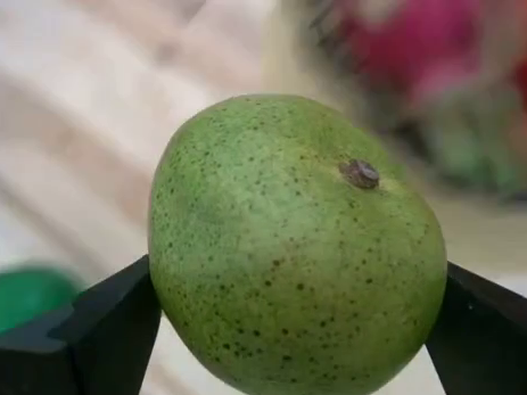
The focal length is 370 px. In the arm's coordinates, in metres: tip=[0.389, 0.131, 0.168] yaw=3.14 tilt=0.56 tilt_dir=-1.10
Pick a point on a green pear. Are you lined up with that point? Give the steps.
Green pear: pixel (297, 251)
Where the gripper would land: (281, 270)
Gap right in the image: about 0.011 m
Gap up in the image: about 0.005 m
Image right, in the arm's axes = (cos(yaw), sin(yaw)) = (cos(3.14), sin(3.14)) = (-1.000, 0.002)
Image up, in the arm's axes = (-sin(yaw), cos(yaw)) = (-0.002, -1.000)
Move = gap right * image right + gap up * image up = 0.011 * (-1.000, 0.002) + 0.005 * (-0.002, -1.000) = (-0.011, -0.005) m
Target = tip + move = (0.389, 0.131) + (-0.011, -0.005) = (0.378, 0.126) m
Distance to move = sqrt((-0.011)^2 + (-0.005)^2) = 0.012 m
Lined up (within 0.02 m)? 0.012 < 0.02, so yes
